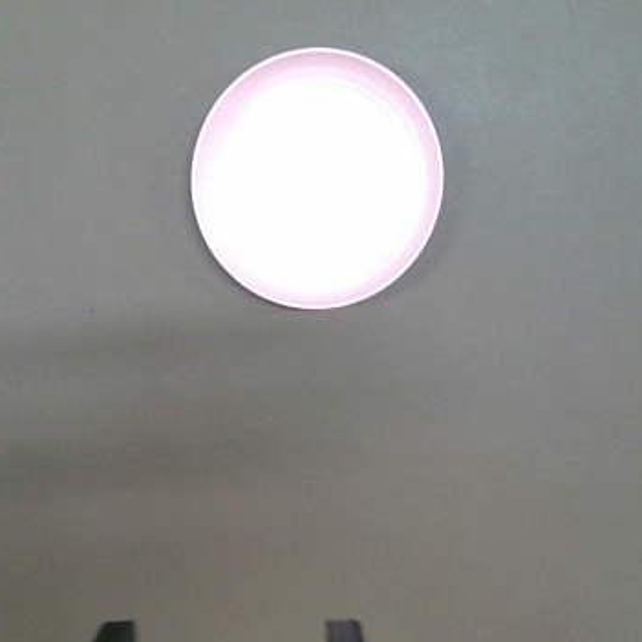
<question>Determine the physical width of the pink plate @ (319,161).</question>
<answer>0.195 metres</answer>
